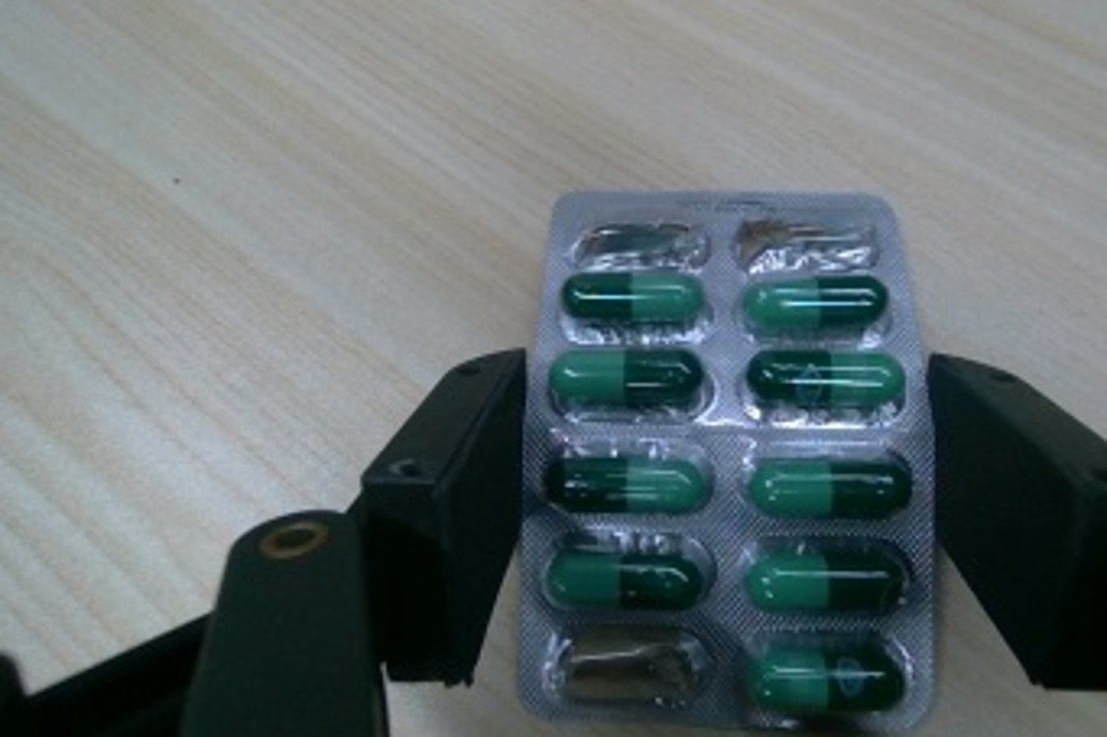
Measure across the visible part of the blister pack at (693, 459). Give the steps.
Physical size ~ 4.9 cm
Edges: (527, 456), (933, 464)
Apparent size = sqrt((933 - 527)**2 + (464 - 456)**2) = 406 px
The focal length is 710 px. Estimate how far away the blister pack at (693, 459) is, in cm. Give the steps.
Depth = focal length * physical size / apparent size = 710 * 4.9 / 406 = 8.6 cm
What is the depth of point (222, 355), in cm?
11.2
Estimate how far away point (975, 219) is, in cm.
11.8
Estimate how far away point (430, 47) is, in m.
0.129
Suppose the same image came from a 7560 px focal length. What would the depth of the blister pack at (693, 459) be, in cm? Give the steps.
Depth = focal length * physical size / apparent size = 7560 * 4.9 / 406 = 91.2 cm
